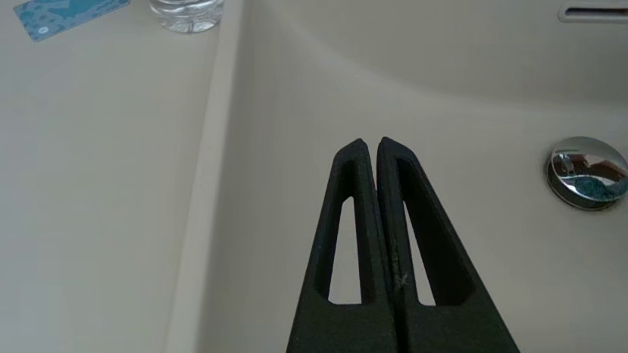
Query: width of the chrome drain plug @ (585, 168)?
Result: 6.8 cm
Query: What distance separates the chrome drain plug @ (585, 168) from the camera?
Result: 41.9 cm
